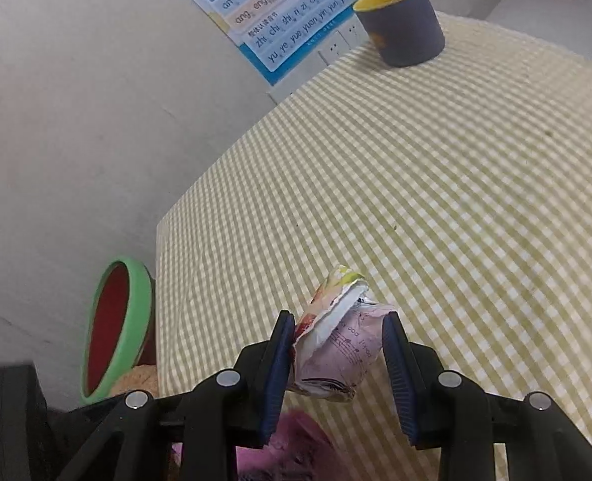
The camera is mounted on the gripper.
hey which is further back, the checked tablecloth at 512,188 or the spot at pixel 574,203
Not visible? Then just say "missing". checked tablecloth at 512,188
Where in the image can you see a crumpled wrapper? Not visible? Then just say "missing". 337,343
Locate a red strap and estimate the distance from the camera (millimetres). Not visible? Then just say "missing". missing
